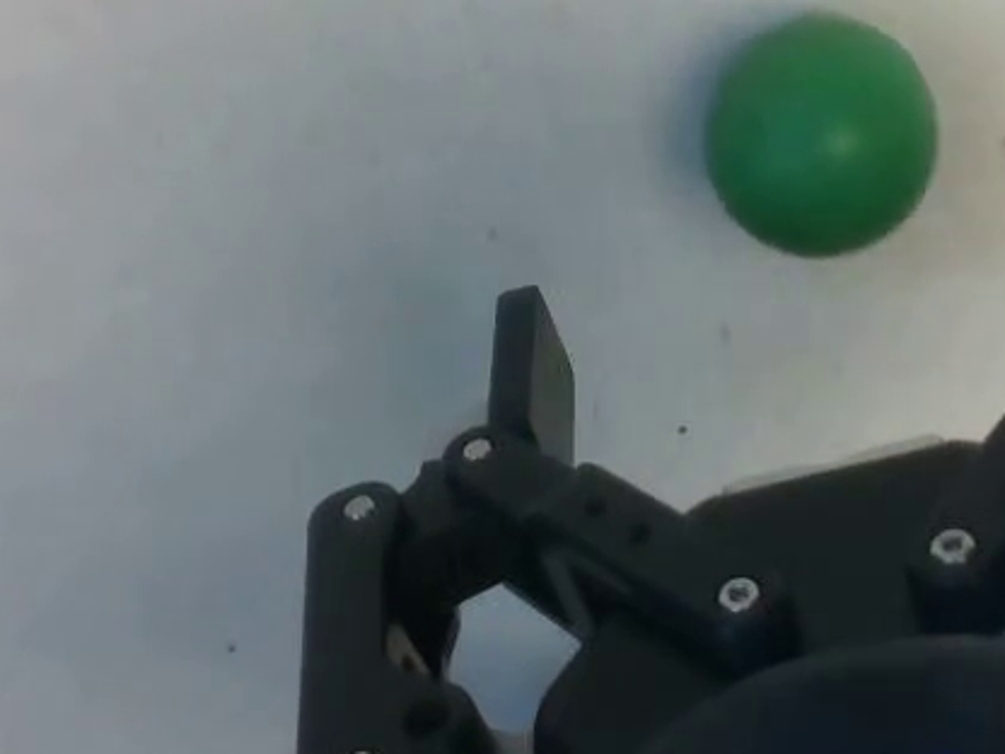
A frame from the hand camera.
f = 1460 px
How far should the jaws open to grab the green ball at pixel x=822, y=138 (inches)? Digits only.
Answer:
1.6
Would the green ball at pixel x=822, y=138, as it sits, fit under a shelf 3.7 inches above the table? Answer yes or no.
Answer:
Yes
